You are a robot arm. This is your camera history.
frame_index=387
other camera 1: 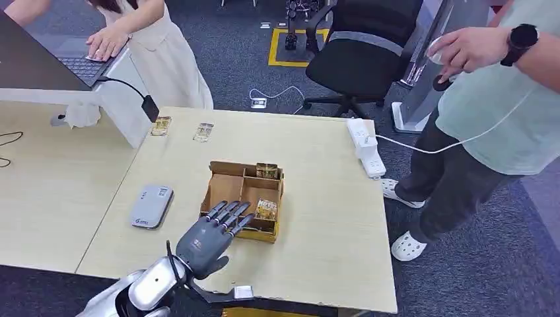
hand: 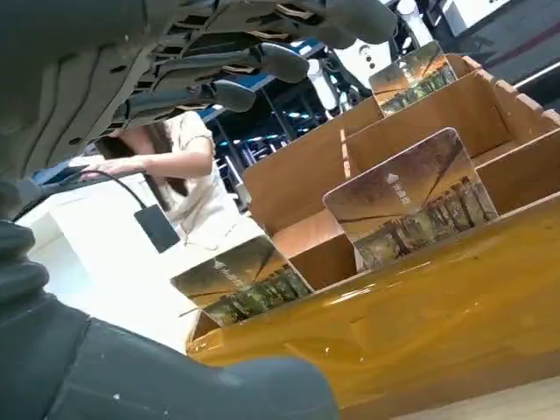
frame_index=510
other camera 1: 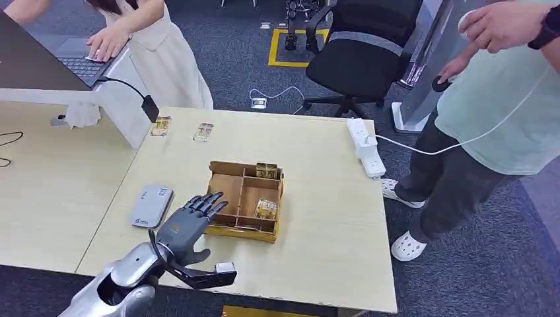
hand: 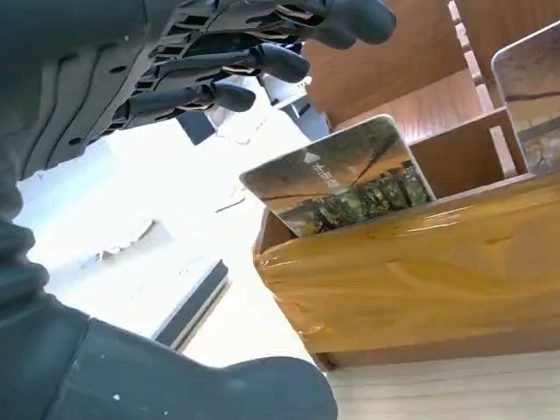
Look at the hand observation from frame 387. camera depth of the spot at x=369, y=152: 26 cm
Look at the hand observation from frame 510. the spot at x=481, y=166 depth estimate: 13 cm
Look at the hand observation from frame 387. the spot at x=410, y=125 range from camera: 26 cm
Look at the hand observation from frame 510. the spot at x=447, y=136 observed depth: 13 cm
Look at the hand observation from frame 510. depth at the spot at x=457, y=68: 23 cm
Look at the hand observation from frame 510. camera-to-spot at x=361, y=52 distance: 23 cm
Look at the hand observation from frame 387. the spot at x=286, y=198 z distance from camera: 30 cm
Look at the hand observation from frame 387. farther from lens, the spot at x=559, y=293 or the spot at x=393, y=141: The spot at x=393, y=141
